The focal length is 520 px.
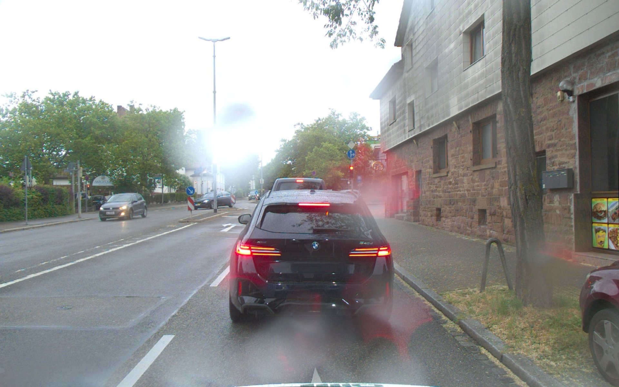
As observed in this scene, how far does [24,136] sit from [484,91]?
159 ft

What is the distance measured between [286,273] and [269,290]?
0.75 ft

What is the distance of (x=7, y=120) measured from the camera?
54371mm

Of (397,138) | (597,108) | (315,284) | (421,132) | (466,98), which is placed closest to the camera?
(315,284)

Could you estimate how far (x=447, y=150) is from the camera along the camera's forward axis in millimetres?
18208

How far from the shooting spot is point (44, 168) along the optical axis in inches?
1998

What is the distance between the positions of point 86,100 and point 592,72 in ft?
181

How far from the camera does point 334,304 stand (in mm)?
5212

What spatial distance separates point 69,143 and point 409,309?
5332cm

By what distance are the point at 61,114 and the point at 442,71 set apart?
47.3 meters

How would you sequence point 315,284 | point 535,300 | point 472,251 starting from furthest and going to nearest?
point 472,251, point 535,300, point 315,284

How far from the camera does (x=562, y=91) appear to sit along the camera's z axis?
10.3 m

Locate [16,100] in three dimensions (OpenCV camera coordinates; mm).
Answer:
(-30241, -8745, 52870)

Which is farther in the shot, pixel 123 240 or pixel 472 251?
pixel 123 240

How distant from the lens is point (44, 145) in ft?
169

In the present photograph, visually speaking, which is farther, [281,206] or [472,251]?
[472,251]

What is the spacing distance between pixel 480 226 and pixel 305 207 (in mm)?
10440

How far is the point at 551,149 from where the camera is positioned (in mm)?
10902

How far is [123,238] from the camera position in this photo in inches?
646

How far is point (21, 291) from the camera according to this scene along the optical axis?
25.7 ft

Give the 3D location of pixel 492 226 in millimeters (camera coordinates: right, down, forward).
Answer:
(4699, 907, 13777)

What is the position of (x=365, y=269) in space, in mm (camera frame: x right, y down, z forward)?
(520, 765, 5279)

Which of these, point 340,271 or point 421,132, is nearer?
point 340,271
